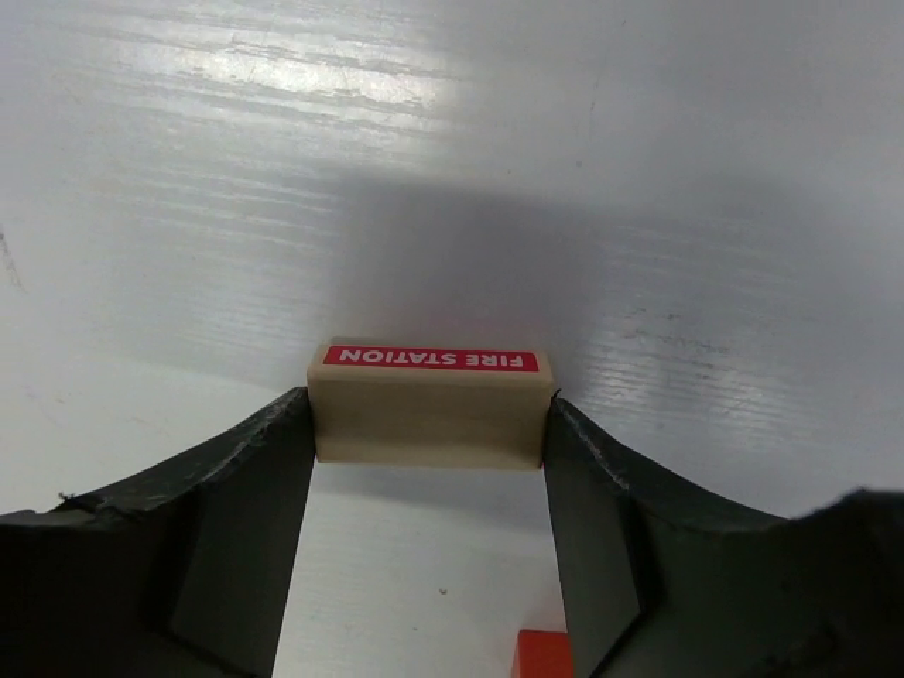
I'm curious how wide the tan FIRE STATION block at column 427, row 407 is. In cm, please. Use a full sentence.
The estimated width of the tan FIRE STATION block at column 427, row 407 is 3.0 cm.
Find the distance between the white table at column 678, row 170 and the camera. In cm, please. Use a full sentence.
The z-distance from the camera to the white table at column 678, row 170 is 12.2 cm.
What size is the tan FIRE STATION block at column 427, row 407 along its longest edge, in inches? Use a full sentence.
Taking its longest dimension, the tan FIRE STATION block at column 427, row 407 measures about 2.2 in.
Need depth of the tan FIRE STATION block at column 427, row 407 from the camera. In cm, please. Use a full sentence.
In this image, the depth of the tan FIRE STATION block at column 427, row 407 is roughly 13.3 cm.
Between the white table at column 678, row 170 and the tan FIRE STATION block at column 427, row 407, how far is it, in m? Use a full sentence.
The real-world distance between the tan FIRE STATION block at column 427, row 407 and the white table at column 678, row 170 is approximately 0.079 m.
